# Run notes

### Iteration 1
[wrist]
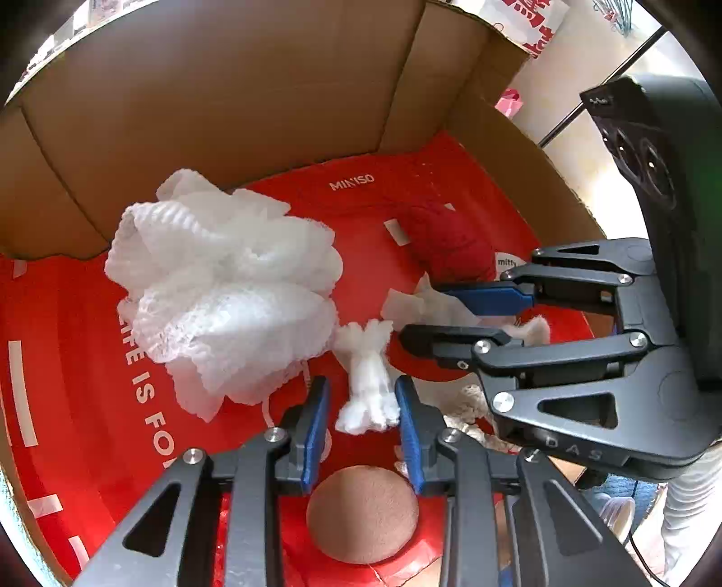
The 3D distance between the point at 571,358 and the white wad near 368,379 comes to 3 in.
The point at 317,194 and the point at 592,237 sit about 7 in from each other.
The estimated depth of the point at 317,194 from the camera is 7 in.

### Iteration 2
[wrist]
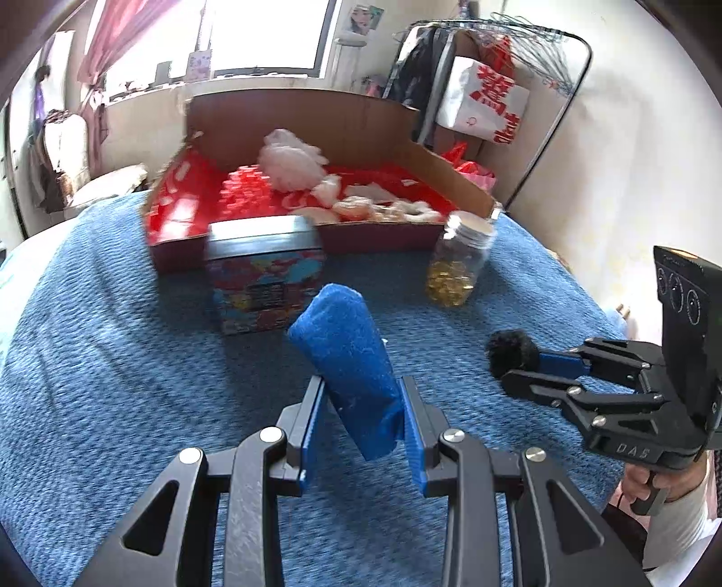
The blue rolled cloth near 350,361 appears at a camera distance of 5 in.
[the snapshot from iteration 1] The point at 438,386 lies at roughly 6 in from the camera.
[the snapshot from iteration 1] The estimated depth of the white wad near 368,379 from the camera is 4 in.
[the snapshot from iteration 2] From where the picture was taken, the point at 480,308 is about 10 in away.
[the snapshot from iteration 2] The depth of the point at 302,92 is 12 in.
